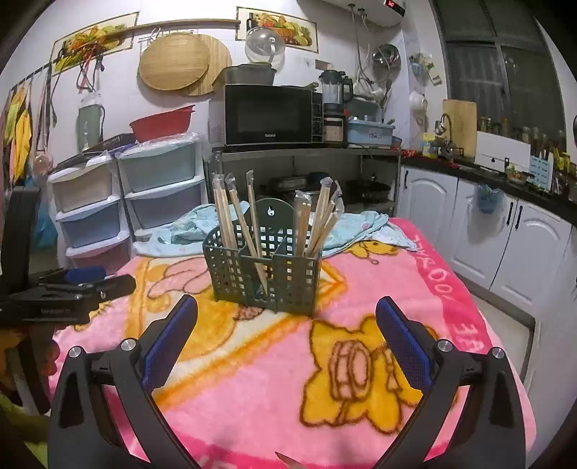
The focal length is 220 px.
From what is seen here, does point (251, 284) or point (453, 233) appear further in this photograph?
point (453, 233)

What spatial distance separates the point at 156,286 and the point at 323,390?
1.210 ft

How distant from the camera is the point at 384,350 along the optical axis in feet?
0.836

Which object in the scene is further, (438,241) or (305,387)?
(438,241)

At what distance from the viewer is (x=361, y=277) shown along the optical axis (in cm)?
41.2

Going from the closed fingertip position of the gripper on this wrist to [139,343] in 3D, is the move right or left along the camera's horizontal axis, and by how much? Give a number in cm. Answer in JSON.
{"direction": "left", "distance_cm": 5.8}

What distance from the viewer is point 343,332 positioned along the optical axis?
11.62 inches

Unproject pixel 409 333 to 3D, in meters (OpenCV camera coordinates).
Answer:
(0.053, 0.041, 0.078)

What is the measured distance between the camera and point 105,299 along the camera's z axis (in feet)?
0.415

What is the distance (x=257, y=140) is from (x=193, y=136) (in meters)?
0.257

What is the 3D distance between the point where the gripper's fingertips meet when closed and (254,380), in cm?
17.3

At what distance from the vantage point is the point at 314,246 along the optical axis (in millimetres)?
287

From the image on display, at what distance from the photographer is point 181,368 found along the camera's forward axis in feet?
0.763

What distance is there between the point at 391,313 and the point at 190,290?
38.2 centimetres

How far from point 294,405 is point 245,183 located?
1172 mm

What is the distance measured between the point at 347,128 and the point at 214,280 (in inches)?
40.51

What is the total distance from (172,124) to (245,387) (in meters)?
0.866

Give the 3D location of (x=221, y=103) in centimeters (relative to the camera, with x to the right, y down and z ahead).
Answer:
(-26.3, -53.9, 74.8)

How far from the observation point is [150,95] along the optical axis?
0.794 meters

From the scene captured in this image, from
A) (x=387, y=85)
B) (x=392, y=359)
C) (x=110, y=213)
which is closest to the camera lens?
(x=392, y=359)

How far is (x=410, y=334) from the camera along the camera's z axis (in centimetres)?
7.7

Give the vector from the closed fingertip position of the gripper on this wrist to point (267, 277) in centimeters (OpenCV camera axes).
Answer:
(-2.9, 2.4, 19.5)

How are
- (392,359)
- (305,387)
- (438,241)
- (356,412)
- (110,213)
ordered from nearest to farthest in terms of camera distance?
(356,412) < (305,387) < (392,359) < (110,213) < (438,241)

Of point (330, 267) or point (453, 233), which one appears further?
point (453, 233)

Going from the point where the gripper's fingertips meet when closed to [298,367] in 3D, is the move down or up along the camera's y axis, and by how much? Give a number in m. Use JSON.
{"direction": "down", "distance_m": 0.128}

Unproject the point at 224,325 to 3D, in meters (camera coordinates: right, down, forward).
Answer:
(-0.094, 0.135, 0.311)

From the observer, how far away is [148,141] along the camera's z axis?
679mm
